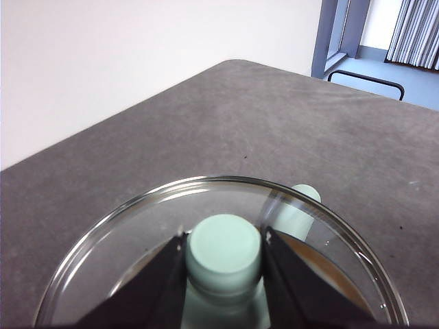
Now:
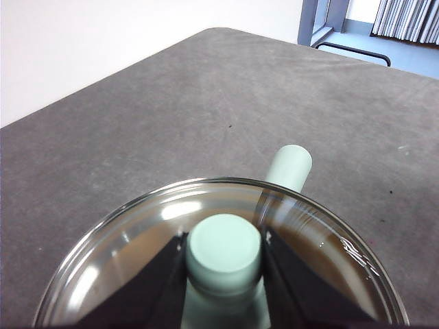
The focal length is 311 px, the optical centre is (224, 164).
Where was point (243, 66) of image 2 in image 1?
[259, 98]
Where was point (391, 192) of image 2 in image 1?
[401, 227]
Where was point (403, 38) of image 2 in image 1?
[418, 64]
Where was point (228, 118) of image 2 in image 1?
[244, 149]
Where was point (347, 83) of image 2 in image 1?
[359, 117]
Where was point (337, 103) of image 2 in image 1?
[349, 136]
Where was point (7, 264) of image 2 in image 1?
[37, 286]
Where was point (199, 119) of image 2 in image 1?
[216, 150]
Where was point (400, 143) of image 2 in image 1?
[411, 178]
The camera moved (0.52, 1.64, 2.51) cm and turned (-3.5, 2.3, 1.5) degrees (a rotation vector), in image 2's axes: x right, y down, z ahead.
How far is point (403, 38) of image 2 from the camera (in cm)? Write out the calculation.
In image 1: (418, 64)
Lens distortion: small
Corrected for the turn = (418, 64) rotated by (3.5, -2.3, -1.5) degrees = (402, 40)
Shift in y = 40 − 38 = 2 px, too small to triangulate
Depth by eye ≈ 273.7 cm
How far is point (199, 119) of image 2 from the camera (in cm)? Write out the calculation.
In image 1: (216, 150)
Lens distortion: small
Corrected for the turn = (216, 150) rotated by (3.5, -2.3, -1.5) degrees = (203, 131)
Shift in y = 131 − 119 = 12 px
Pixels from centre = 131 − 164 = -33 px
Depth = (focal length × move down − pixels from centre × move ahead) ÷ shift = (311 × 1.64 − (-33) × 2.51) ÷ 12 = (510.04 − (-82.83)) ÷ 12 = 592.87 ÷ 12 = 49.4 cm
